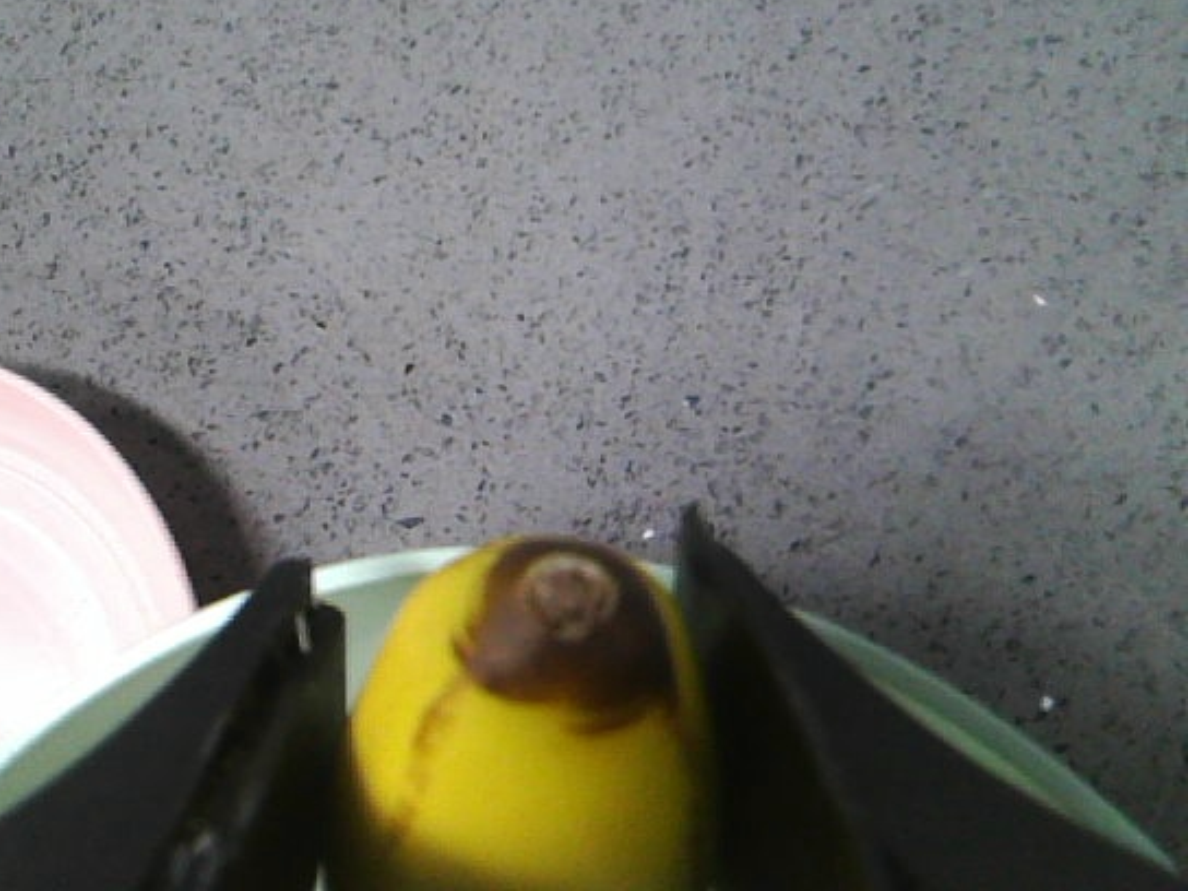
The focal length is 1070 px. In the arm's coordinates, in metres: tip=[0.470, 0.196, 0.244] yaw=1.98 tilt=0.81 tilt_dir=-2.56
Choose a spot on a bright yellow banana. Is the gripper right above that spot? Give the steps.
Bright yellow banana: pixel (529, 726)
Where the gripper would land: (510, 636)
Offset right in the picture ≈ 0.007 m
Offset up in the picture ≈ -0.012 m
Picture right, in the arm's axes = (cos(yaw), sin(yaw)) = (cos(1.98), sin(1.98)) = (-0.398, 0.917)
Picture up, in the arm's axes = (-sin(yaw), cos(yaw)) = (-0.917, -0.398)
Move = offset right · picture right + offset up · picture up = 0.007 · (-0.398, 0.917) + (-0.012) · (-0.917, -0.398) = (0.008, 0.011) m
Target = tip + move = (0.470, 0.196) + (0.008, 0.011) = (0.478, 0.207) m
Length of the move = √(0.008² + 0.011²) = 0.014 m
Lined up (within 0.02 m)? 0.014 < 0.02, so yes
